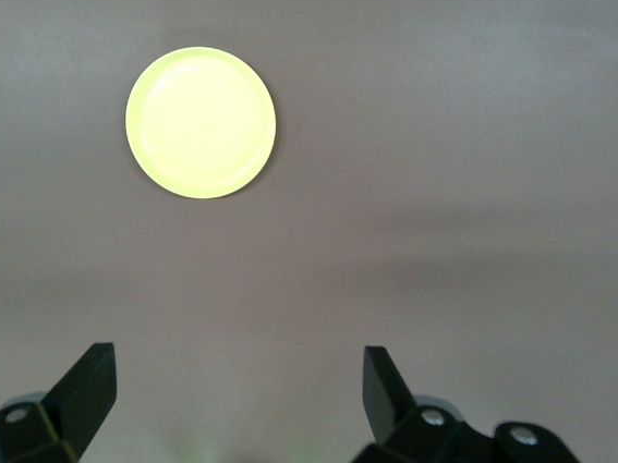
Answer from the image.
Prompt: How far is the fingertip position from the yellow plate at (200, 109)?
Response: 41.7 centimeters

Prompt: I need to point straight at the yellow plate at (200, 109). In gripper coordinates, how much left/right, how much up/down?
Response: left by 7.6 centimeters, up by 13.4 centimeters

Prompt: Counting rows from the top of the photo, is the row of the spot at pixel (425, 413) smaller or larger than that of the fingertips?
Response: larger

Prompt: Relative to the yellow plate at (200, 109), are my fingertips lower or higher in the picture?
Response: lower

